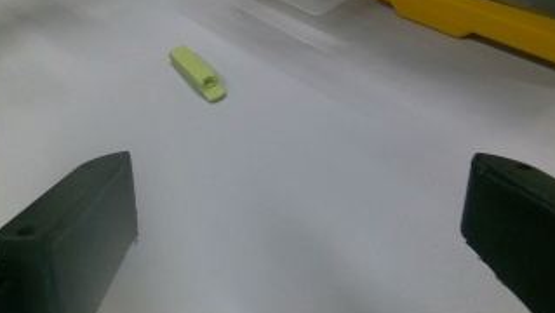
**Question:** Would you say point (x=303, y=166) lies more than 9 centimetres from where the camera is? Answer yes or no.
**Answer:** yes

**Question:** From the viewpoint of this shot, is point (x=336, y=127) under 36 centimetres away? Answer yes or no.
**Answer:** yes

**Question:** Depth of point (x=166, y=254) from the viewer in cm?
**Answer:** 17.7 centimetres

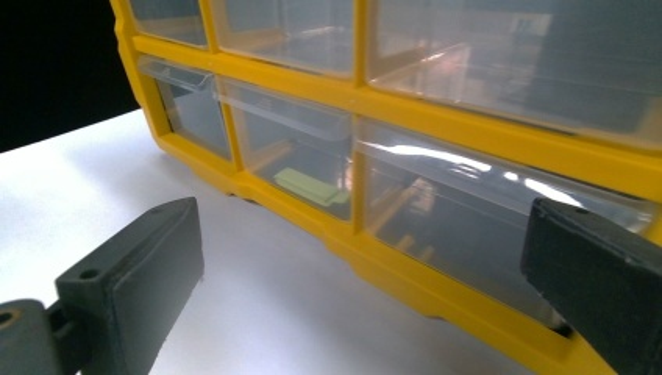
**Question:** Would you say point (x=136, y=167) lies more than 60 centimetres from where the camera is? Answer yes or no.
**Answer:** no

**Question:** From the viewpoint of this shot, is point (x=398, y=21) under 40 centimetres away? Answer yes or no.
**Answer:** yes

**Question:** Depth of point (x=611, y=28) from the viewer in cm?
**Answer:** 9.9 centimetres

